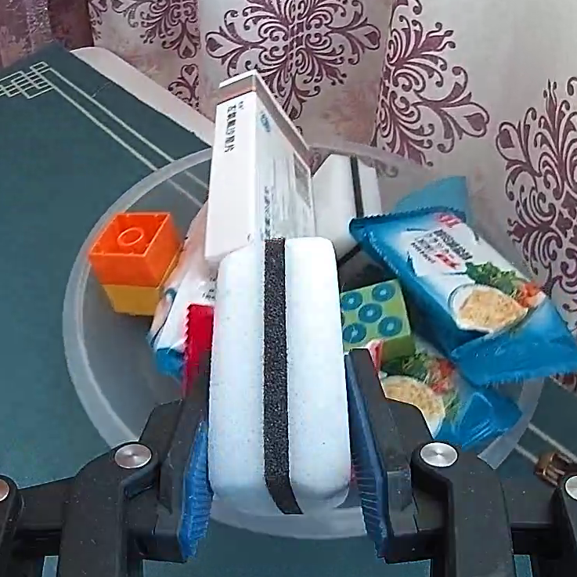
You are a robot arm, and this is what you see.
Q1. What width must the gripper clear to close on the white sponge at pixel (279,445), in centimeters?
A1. 2.7

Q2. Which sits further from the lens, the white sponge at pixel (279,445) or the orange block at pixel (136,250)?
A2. orange block

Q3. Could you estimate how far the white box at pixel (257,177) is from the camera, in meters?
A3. 0.187

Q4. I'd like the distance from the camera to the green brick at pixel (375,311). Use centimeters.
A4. 18.6

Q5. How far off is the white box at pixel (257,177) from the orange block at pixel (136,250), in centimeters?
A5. 6.7

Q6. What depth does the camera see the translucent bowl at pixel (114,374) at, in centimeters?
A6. 18.7

